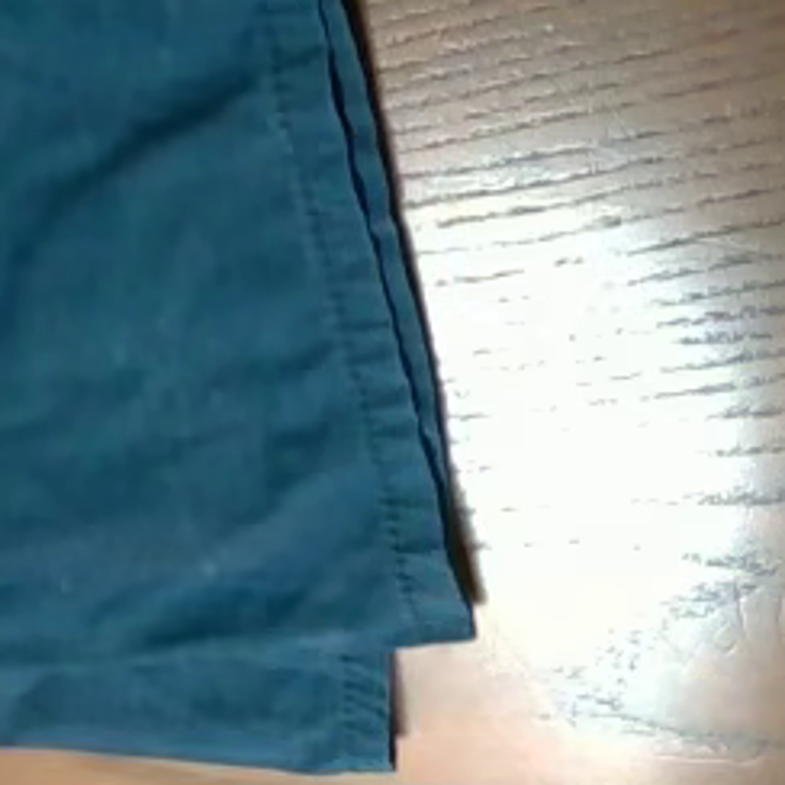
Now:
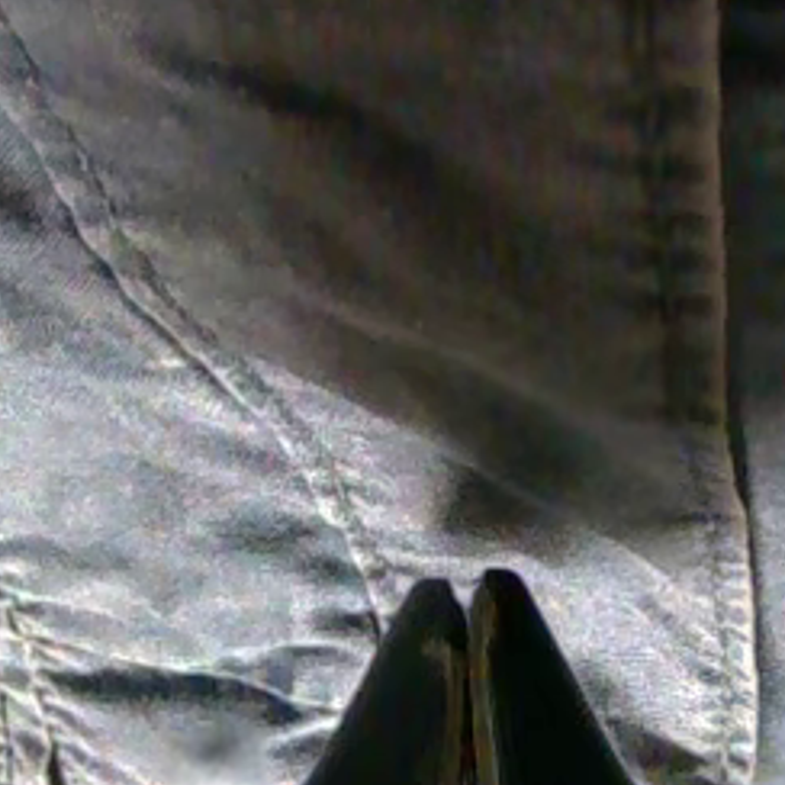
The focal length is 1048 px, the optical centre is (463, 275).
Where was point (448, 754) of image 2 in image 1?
on the gripper
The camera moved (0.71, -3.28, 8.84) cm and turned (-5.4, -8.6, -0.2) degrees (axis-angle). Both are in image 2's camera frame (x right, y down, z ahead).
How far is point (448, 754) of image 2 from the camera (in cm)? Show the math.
Same point in image 1: it moves with the camera, so can't triangulate
Estimated depth ≈ 6.9 cm
